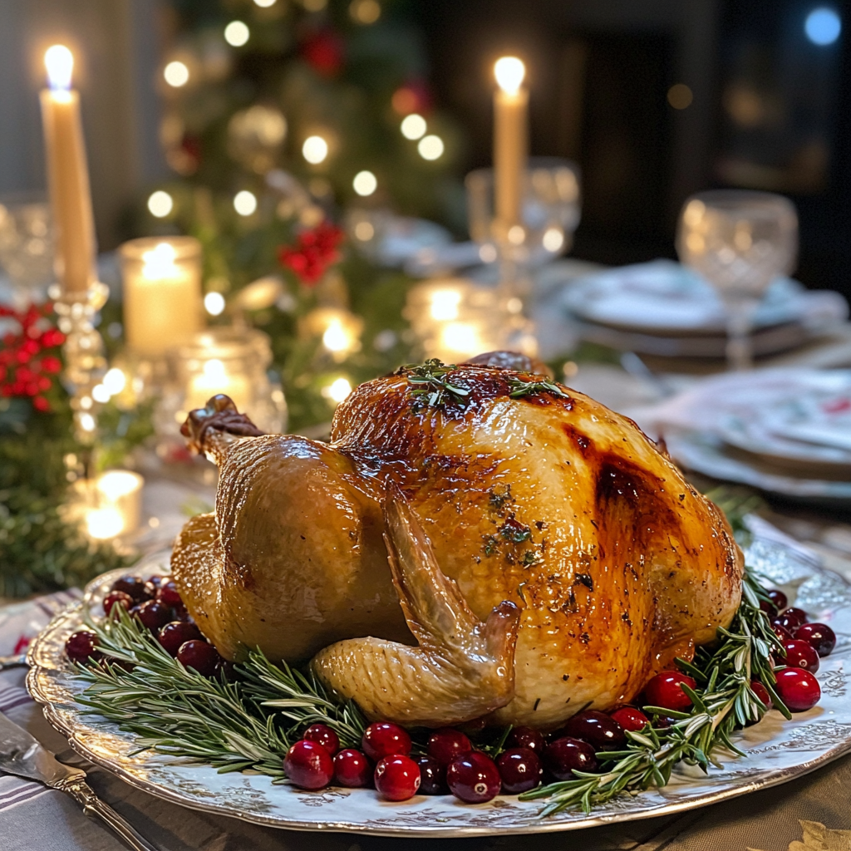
What would a ruler say the roast turkey is, lengthwise?

0.31 m

What would a ruler say the fresh rosemary sprig at x=207, y=703 is, lengthwise?

0.16 m

What would a ruler say the glass jar candle at x=161, y=292 is, lengthwise?

0.11 m

Give me the width of the crystal stemware at x=738, y=253, please.

0.10 m

how far between the fresh rosemary sprig at x=207, y=703 and the crystal stemware at x=738, y=253

0.76 m

The glass jar candle at x=161, y=292 less wide than 0.11 m? Reply YES or NO.

YES

